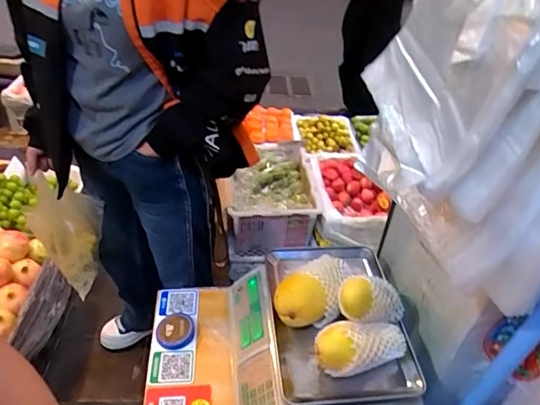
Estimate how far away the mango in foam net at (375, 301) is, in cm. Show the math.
Edge pixels: (337, 301), (401, 301)
True size ≈ 11.2 cm
Apparent size = 401 - 337 = 64 px
Focal length ≈ 450 px
Distance = focal length * true size / apparent size = 450 * 11.2 / 64 = 78.8 cm
